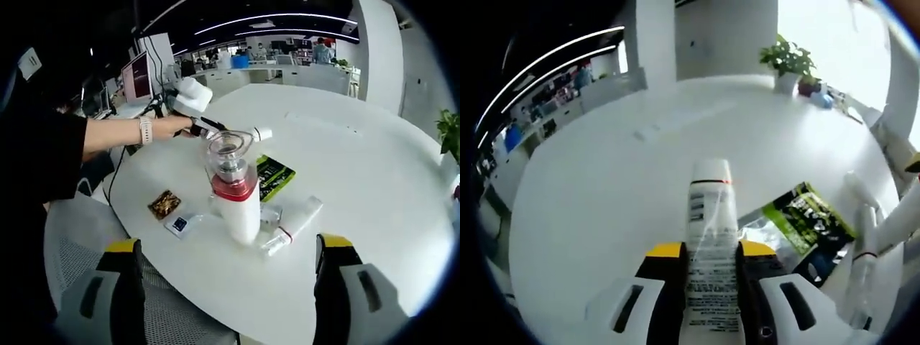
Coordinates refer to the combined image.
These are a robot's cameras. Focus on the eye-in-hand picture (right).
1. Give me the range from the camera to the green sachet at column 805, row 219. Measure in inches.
6 inches, roughly.
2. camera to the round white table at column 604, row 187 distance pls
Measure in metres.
Looks like 0.19 metres.
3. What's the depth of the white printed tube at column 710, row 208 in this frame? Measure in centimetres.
The white printed tube at column 710, row 208 sits about 12 centimetres away.
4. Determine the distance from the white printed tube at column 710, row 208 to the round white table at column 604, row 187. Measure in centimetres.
roughly 17 centimetres
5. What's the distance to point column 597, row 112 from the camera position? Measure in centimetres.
51 centimetres.
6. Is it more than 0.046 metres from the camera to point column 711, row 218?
yes
